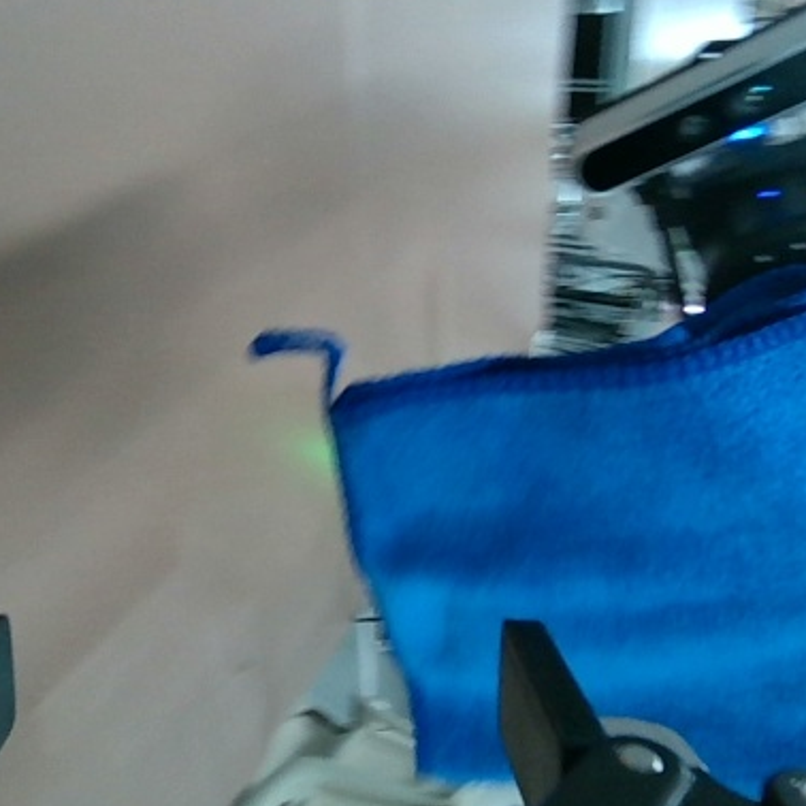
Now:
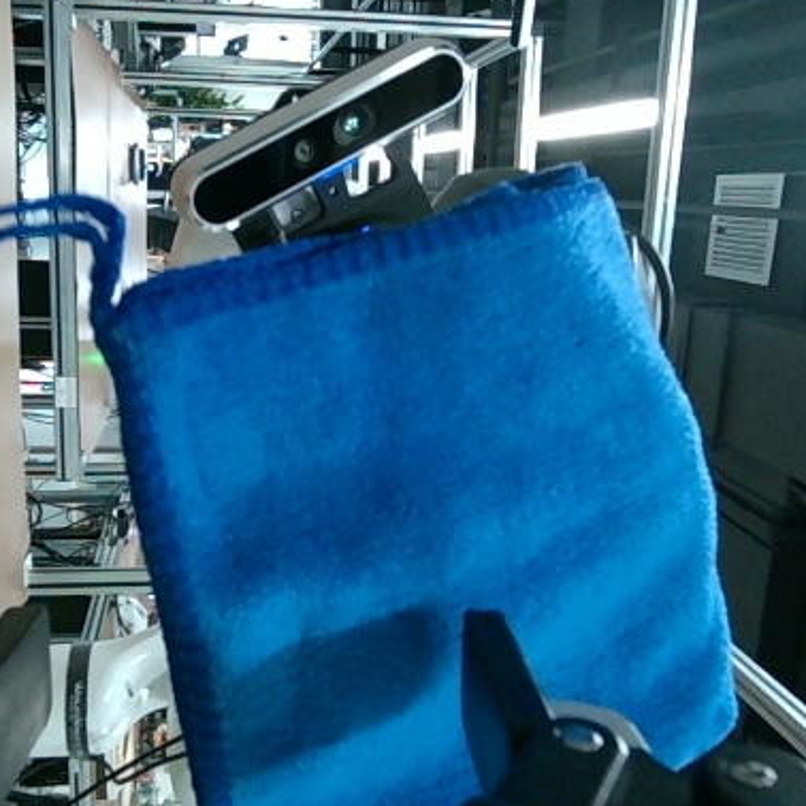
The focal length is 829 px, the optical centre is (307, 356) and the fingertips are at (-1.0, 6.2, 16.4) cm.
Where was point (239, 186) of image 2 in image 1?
[627, 156]
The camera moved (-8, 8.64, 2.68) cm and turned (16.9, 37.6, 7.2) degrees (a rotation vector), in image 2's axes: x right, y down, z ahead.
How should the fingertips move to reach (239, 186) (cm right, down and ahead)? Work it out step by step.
Same point in image 1: (627, 156)
Lens distortion: small
With the camera's turn undone = (627, 156) rotated by (-16.9, -37.6, -7.2) degrees = (47, 412)
Parallax in y = 412 − 186 = 226 px
Pixels from centre = 412 − 356 = 56 px
Depth = (focal length × move down − pixels from centre × move ahead) ÷ parallax = (829 × 8.64 − 56 × 2.68) ÷ 226 = (7162.56 − 150.08) ÷ 226 = 7012.48 ÷ 226 = 31.0 cm
Right of the camera = (x − centre x) × depth ÷ focal length = (239 − 307) × 31.0 ÷ 829 = -2.5 cm
Down from the camera = (y − centre y) × depth ÷ focal length = (186 − 356) × 31.0 ÷ 829 = -6.4 cm
Offset = (right, down, depth) − fingertips = (-2.5, -6.4, 31.0) − (-1.0, 6.2, 16.4) = (-1.5, -12.6, 14.6) cm
Between the fingers? no
